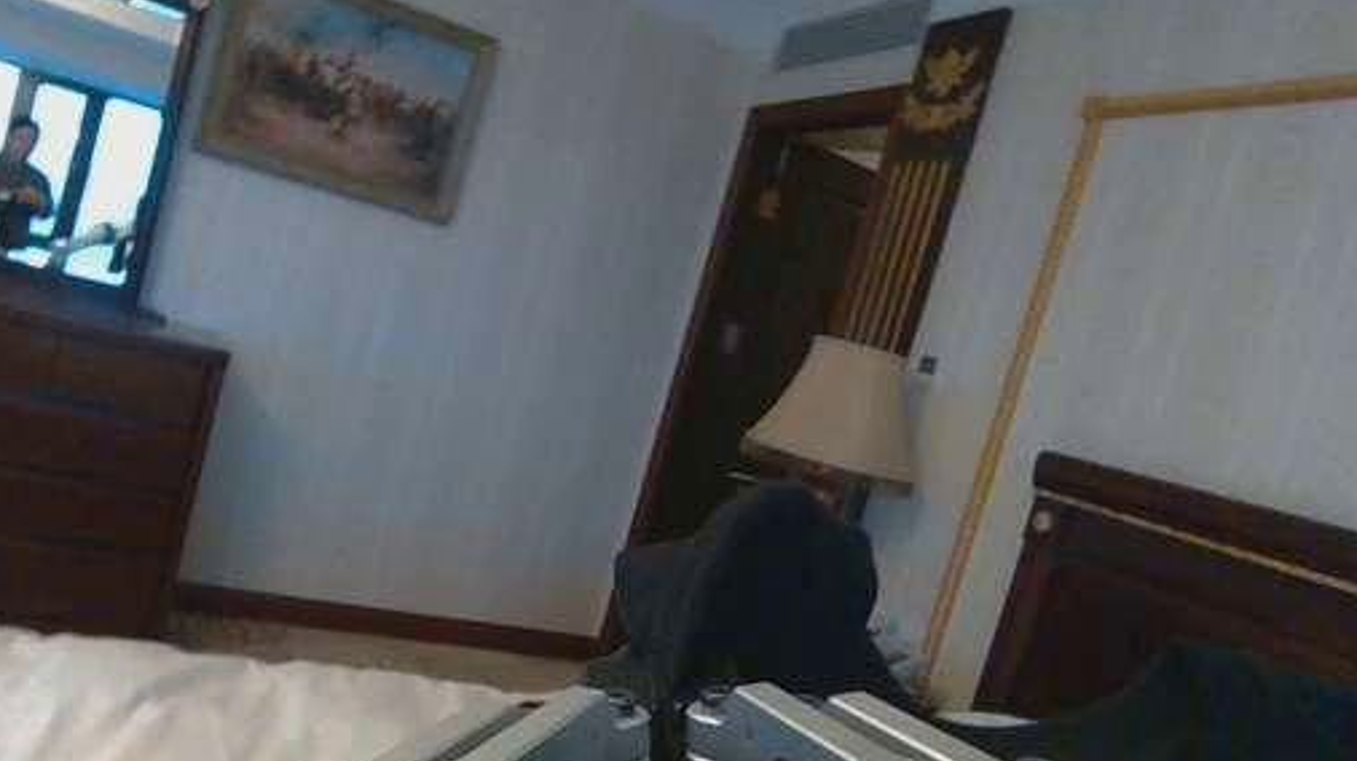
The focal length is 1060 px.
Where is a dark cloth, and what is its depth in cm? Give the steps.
Pixel: (12, 218)
Endpoints: (4, 156), (4, 247)
Size in pixels = 247 - 156 = 91 px
Real size ≈ 24.5 cm
Distance from the camera = focal length · real size / size in pixels = 1060 · 24.5 / 91 = 285.4 cm
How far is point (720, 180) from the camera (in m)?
3.774
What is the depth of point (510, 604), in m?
3.752
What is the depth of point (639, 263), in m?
3.707
